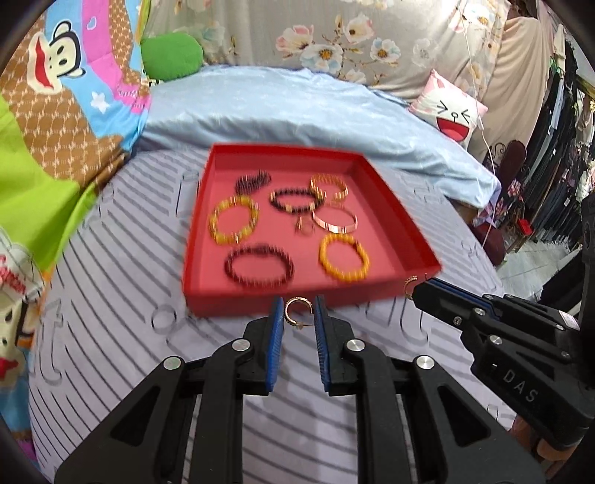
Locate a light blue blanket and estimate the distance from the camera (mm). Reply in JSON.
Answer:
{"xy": [298, 112], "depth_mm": 491}

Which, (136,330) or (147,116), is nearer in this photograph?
(136,330)

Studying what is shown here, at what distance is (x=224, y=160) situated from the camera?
31.1cm

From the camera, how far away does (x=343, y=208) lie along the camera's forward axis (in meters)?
0.309

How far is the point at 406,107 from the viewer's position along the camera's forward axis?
3.181 ft

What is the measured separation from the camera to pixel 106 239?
0.204 metres

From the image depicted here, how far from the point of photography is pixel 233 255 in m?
0.224

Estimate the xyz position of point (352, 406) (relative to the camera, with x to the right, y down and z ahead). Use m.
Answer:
(0.046, 0.136, 0.149)

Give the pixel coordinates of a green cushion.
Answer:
(171, 56)

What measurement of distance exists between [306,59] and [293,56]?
6.7cm

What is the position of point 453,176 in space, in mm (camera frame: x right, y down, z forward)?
(466, -195, 548)

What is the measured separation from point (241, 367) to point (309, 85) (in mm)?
1038

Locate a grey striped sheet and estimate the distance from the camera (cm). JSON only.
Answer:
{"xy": [112, 335], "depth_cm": 14.2}

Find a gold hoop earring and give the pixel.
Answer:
(296,299)

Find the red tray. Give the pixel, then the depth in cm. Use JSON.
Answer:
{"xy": [231, 302], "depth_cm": 16.0}

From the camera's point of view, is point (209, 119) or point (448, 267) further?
point (209, 119)

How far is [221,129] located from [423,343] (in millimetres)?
497

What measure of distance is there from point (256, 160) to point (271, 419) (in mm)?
321

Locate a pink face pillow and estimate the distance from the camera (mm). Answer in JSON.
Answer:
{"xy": [450, 108], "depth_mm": 803}

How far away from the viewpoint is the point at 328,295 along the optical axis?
17.9 cm

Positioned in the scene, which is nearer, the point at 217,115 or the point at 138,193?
the point at 138,193

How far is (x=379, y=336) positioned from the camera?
0.641 ft

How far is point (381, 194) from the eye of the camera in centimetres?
30.1
